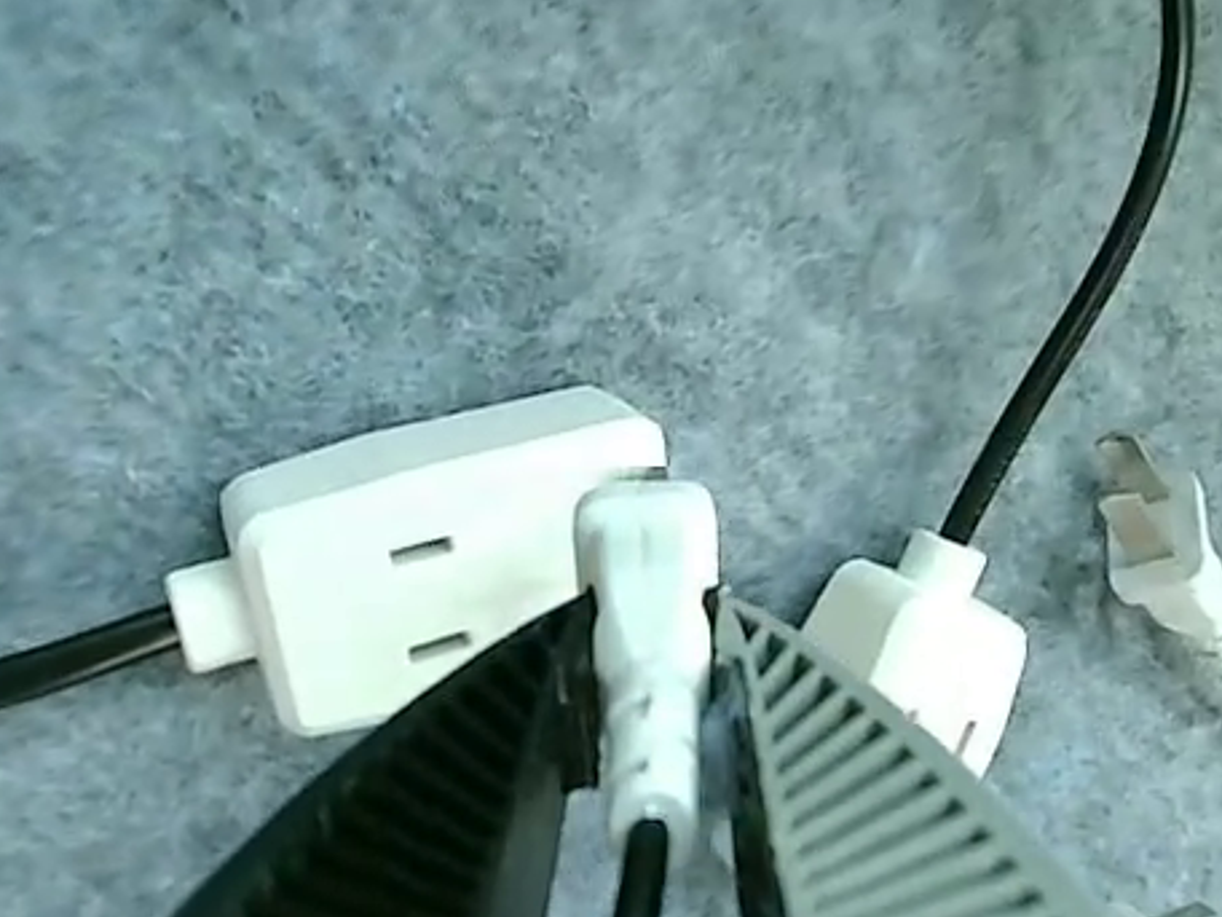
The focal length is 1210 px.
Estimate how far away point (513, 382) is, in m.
0.166
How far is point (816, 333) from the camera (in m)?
0.183
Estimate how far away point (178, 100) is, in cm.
14.3
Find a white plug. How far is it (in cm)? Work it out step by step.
Location: (1161, 561)
Endpoints: (1113, 583), (1212, 548)
Apparent size = sqrt((1212 - 1113)^2 + (583 - 548)^2) = 105 px
True size: about 1.7 cm
Distance from the camera = focal length * true size / apparent size = 1210 * 1.7 / 105 = 19.6 cm
